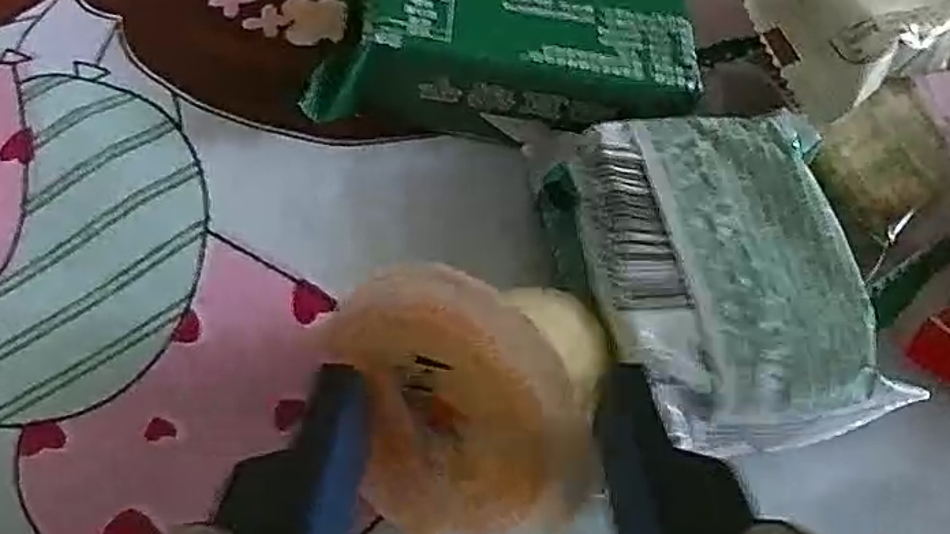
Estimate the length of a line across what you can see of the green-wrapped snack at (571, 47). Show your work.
Real size: about 6.9 cm
Edge pixels: (348, 21), (696, 62)
Size in pixels = sqrt((696 - 348)^2 + (62 - 21)^2) = 350 px
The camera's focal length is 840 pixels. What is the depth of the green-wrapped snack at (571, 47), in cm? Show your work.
Depth = focal length * real size / size in pixels = 840 * 6.9 / 350 = 16.6 cm
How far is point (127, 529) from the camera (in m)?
0.115
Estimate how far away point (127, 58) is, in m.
0.164
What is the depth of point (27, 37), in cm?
15.9
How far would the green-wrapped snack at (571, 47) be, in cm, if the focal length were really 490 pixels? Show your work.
Depth = focal length * real size / size in pixels = 490 * 6.9 / 350 = 9.7 cm
